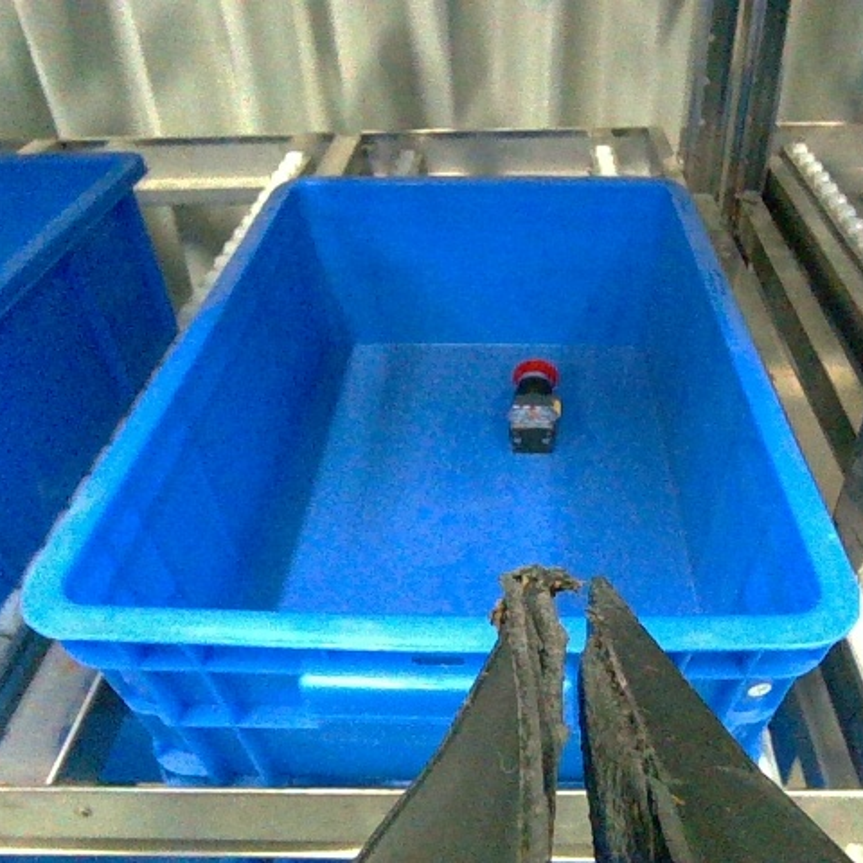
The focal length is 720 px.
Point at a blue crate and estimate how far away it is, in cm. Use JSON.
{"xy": [274, 565], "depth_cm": 50.0}
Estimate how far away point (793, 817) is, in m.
0.062
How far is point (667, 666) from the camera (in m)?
0.079
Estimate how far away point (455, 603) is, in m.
0.479
